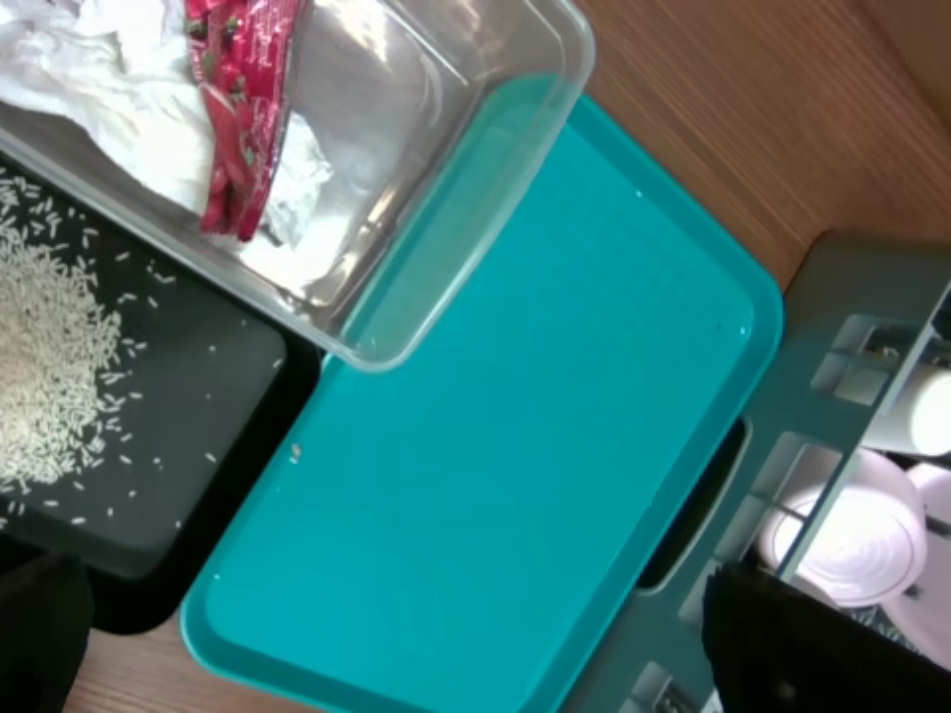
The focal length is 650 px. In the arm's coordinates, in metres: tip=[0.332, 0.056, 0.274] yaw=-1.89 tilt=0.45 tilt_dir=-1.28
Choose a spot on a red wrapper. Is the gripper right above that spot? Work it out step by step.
Red wrapper: at (242, 30)
Spot straight below the gripper: (211, 320)
Error right in the picture ≈ 0.015 m
Error up in the picture ≈ 0.137 m
Picture right, in the arm's axes = (cos(yaw), sin(yaw)) = (cos(-1.89), sin(-1.89)) = (-0.314, -0.949)
Picture up, in the arm's axes = (-sin(yaw), cos(yaw)) = (0.949, -0.314)
Move = error right × picture right + error up × picture up = 0.015 × (-0.314, -0.949) + 0.137 × (0.949, -0.314) = (0.125, -0.057) m
Target = tip + move = (0.332, 0.056) + (0.125, -0.057) = (0.457, -0.001) m
Distance to move = √(0.125² + (-0.057)²) = 0.137 m
Lined up (within 0.02 m)? 0.137 ≥ 0.02, so no
